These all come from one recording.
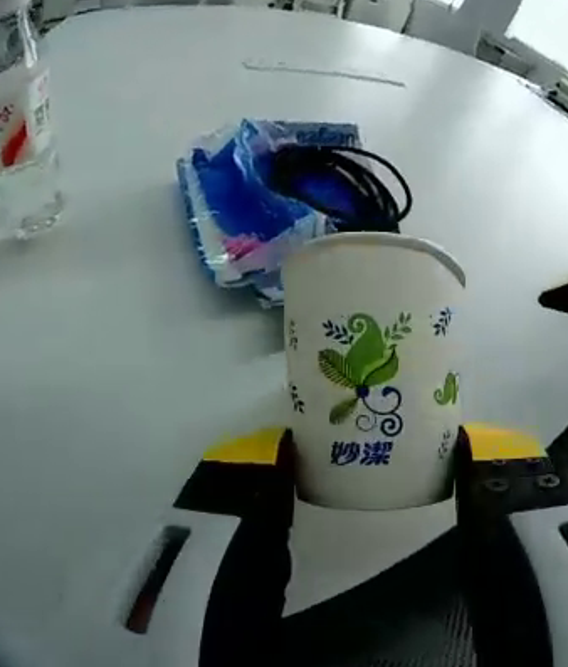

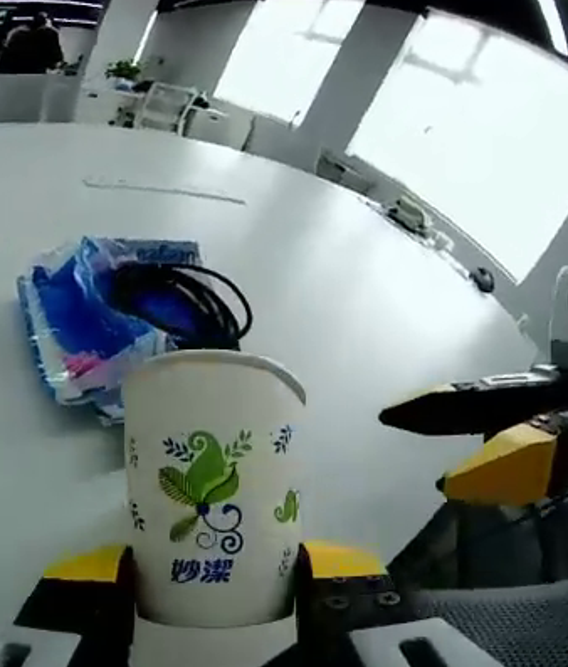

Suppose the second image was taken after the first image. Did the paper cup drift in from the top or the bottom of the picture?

The top

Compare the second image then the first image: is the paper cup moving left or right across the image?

Right

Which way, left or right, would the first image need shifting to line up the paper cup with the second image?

Left

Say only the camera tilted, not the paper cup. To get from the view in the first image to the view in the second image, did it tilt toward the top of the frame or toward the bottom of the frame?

Toward the top of the frame

